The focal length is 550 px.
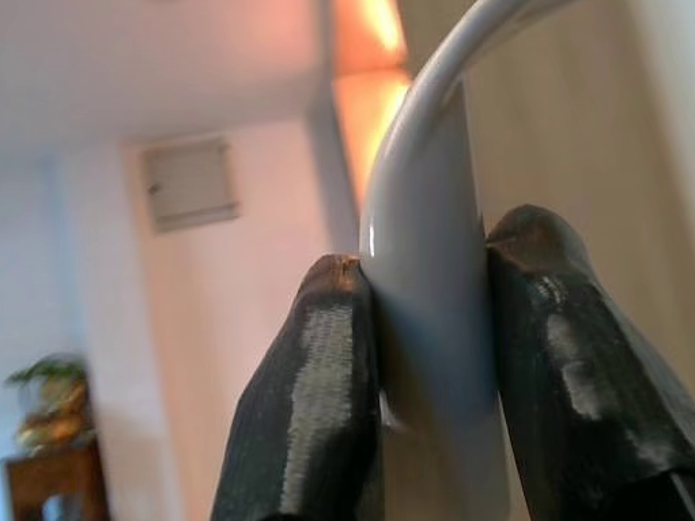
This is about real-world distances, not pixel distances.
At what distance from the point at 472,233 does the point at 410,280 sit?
0.012 metres

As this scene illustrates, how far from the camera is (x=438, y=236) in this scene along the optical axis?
0.256 ft

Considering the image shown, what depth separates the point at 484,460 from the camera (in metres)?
0.087

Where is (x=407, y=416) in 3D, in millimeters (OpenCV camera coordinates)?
(9, 25, 85)

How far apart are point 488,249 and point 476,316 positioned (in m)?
0.011

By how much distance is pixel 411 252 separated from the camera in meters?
0.079

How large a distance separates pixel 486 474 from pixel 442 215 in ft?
0.142

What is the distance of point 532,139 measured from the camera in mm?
911

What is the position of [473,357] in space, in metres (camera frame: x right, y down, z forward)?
(0.019, 0.015, 0.083)

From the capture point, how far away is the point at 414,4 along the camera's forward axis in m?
0.965

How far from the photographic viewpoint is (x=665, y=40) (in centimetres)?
87.1

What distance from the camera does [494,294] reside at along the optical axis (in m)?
0.084

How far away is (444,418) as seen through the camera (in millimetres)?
85

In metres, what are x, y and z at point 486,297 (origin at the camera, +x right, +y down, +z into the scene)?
(0.021, 0.006, 0.083)

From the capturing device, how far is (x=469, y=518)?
8.9 cm
